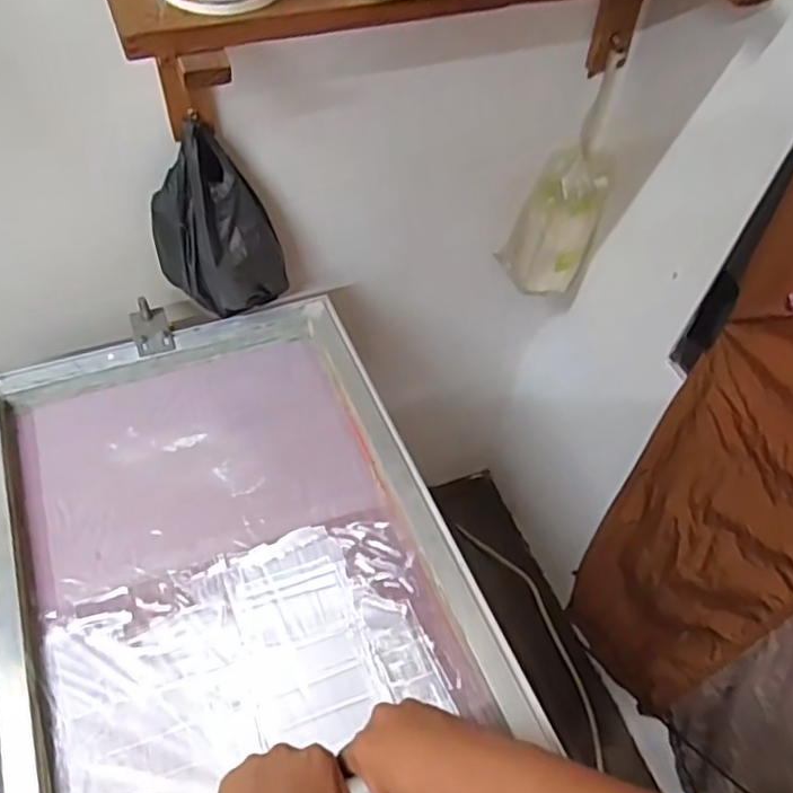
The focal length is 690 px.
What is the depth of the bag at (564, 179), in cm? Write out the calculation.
Edge pixels: (624, 54), (511, 278)
Physical size ≈ 38.0 cm
Size in pixels = √((624 - 511)² + (278 - 54)²) = 251 px
Depth = focal length × physical size / size in pixels = 690 × 38.0 / 251 = 104.5 cm
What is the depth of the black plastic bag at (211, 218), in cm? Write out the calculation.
Edge pixels: (185, 121), (265, 305)
Physical size ≈ 24.4 cm
Size in pixels = √((265 - 185)² + (305 - 121)²) = 201 px
Depth = focal length × physical size / size in pixels = 690 × 24.4 / 201 = 83.8 cm
